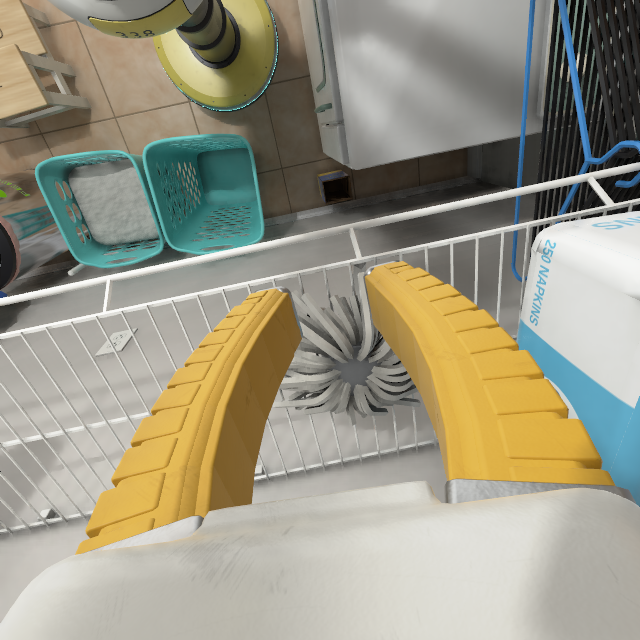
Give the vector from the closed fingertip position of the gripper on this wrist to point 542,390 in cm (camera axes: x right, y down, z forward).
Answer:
(3.9, 2.0, -9.6)

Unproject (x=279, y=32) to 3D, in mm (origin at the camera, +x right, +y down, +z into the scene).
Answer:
(-175, -1243, 1559)

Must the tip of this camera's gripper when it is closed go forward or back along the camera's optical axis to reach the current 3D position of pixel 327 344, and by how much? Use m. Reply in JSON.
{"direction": "forward", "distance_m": 0.157}

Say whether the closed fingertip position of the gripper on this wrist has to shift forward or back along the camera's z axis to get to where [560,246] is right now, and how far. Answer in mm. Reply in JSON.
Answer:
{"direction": "forward", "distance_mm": 141}

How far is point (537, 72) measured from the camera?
0.90 metres

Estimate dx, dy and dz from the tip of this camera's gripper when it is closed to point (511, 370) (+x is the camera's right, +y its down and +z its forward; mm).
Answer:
(37, 17, -89)

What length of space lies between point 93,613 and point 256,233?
4.814ft

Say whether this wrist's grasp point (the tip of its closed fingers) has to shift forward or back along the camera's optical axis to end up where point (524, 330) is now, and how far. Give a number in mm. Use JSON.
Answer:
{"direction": "forward", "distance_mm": 208}

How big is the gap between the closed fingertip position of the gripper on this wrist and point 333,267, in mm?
191

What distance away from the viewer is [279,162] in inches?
70.77

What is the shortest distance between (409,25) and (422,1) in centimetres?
5.0

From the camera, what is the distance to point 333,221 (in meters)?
1.66

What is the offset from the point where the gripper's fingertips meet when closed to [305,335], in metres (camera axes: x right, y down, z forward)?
(-0.019, 0.021, 0.164)

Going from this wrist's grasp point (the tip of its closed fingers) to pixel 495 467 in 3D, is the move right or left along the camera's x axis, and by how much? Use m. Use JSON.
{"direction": "right", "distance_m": 0.024}

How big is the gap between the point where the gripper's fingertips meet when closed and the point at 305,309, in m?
0.17

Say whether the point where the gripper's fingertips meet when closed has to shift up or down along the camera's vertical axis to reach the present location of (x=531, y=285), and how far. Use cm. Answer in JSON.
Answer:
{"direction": "up", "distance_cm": 2.8}

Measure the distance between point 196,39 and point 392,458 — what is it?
4.112ft

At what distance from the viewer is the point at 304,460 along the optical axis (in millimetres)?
507

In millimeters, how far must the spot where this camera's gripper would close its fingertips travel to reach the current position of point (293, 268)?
1054

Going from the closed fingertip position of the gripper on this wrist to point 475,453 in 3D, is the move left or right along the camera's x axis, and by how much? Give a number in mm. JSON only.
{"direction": "right", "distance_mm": 22}
